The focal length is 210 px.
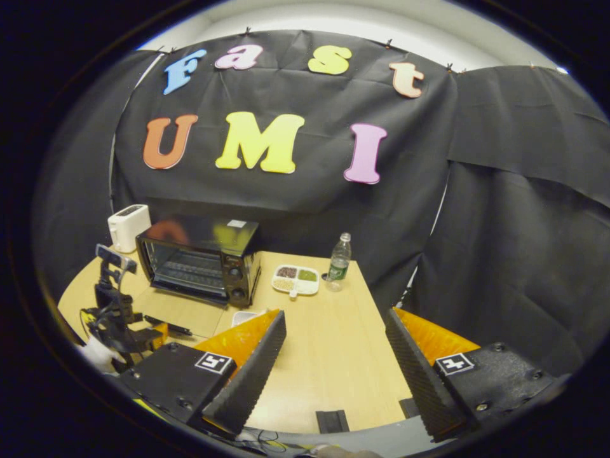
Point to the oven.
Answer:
(198, 257)

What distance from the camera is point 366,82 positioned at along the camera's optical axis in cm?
66.2

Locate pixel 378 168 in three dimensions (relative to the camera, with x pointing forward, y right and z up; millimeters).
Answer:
(797, 305, 296)

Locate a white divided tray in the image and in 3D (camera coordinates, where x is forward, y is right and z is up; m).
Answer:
(298, 280), at (0.679, -0.025, -0.197)

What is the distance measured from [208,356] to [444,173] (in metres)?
1.038

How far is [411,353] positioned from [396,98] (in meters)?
1.018

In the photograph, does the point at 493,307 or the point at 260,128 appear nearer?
the point at 493,307

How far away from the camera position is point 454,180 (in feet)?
2.336

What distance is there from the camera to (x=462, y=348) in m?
0.064

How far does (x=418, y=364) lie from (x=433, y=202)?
0.954 m

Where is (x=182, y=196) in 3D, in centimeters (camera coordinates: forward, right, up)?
(83.8, -59.1, 17.6)

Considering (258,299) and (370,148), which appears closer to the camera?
(258,299)

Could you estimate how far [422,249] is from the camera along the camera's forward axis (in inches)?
35.74

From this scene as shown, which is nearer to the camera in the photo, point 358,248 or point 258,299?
point 258,299

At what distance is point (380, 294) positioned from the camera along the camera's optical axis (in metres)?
1.029

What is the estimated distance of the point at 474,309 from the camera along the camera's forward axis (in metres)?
0.490

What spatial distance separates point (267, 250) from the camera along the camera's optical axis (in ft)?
3.076

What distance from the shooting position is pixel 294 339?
44.4 cm

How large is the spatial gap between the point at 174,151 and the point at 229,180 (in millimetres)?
362
